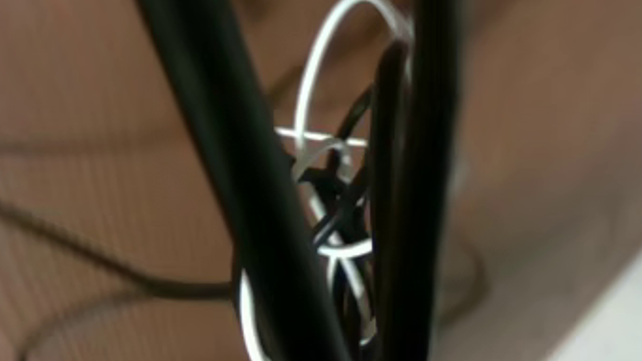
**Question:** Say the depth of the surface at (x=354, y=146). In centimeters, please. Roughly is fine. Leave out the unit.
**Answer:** 29

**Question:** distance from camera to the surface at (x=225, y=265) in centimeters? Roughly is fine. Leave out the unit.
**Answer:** 36

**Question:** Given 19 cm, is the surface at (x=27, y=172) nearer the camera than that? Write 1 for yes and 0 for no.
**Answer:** 0

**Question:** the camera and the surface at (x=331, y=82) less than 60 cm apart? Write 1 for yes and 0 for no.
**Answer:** 1

